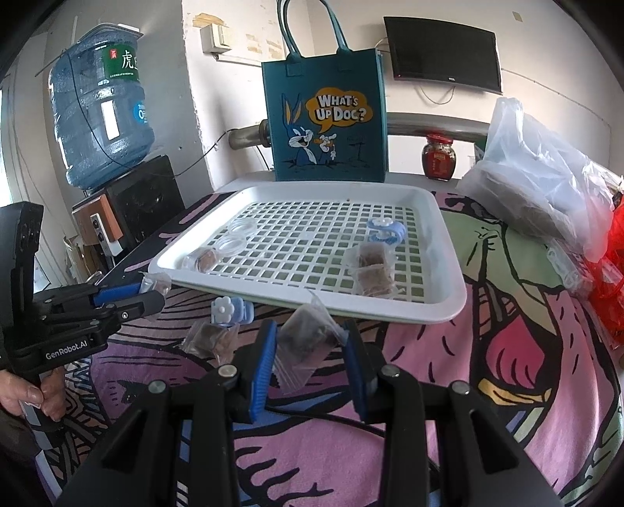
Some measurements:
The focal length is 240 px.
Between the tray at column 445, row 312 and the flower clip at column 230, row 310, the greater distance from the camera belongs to the flower clip.
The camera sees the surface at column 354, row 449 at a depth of 4.2 in.
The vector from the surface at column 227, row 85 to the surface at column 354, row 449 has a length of 31.2 in.
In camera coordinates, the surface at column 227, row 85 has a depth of 20.5 in.
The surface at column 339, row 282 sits 8.3 in from the camera.
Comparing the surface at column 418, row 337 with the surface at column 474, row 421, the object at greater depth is the surface at column 418, row 337.
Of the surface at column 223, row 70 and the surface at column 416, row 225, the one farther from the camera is the surface at column 223, row 70.
